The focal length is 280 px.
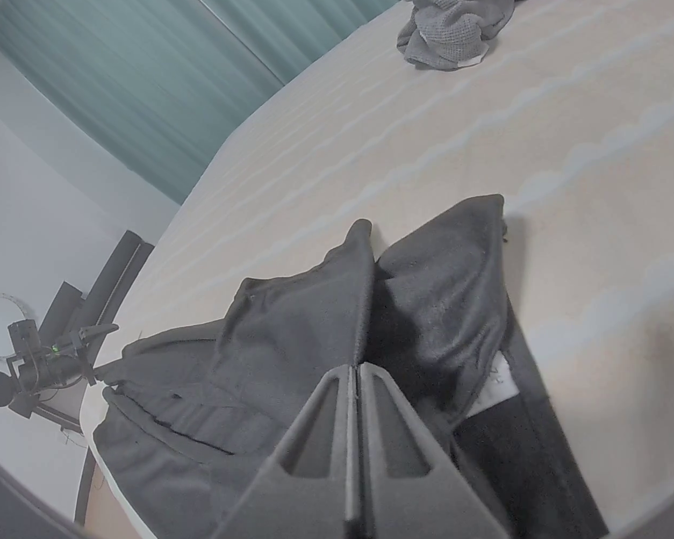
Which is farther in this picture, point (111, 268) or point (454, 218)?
point (111, 268)

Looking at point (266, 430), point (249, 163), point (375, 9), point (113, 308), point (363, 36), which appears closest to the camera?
point (266, 430)

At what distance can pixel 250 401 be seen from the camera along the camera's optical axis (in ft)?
0.54

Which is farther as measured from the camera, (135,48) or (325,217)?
(135,48)

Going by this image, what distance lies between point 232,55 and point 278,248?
5.333ft

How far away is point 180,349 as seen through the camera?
0.876ft

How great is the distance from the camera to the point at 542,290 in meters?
0.10

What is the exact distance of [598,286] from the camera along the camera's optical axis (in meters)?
0.09

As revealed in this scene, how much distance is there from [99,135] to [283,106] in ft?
7.17

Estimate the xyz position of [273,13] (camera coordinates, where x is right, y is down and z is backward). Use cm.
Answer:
(-34.7, -128.1, -103.8)

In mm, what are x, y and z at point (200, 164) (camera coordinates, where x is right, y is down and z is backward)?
(-1108, -805, -2000)

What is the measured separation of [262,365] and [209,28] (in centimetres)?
179.4

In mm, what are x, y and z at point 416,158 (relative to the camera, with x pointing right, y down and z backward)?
(63, -86, -202)

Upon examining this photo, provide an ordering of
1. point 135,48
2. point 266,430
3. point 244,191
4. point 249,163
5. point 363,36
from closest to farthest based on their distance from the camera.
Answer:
point 266,430 → point 244,191 → point 249,163 → point 363,36 → point 135,48

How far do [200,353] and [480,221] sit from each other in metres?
0.25

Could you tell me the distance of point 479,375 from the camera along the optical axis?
0.10 m

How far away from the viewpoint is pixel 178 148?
1.87 meters

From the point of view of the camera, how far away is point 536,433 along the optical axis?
80 mm

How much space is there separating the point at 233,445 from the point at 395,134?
0.28m

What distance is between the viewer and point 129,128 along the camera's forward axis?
1.71 metres

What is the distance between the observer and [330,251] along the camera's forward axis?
0.20m

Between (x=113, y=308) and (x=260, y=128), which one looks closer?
(x=260, y=128)

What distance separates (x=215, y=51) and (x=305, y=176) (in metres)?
1.59
